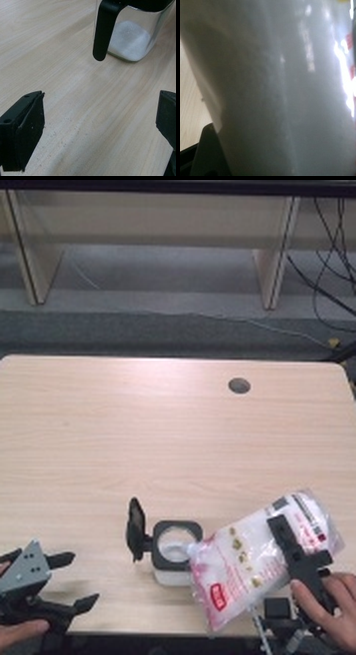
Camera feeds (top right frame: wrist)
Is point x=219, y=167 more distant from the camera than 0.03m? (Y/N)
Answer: Y.
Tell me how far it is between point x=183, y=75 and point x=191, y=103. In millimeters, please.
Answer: Roughly 34mm.
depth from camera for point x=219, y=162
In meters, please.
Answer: Roughly 0.064m.
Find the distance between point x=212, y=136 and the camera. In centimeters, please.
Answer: Roughly 7.6cm.
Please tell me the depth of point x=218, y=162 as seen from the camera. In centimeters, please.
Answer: Roughly 6.4cm.
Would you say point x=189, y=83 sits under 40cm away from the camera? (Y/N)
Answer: Y.
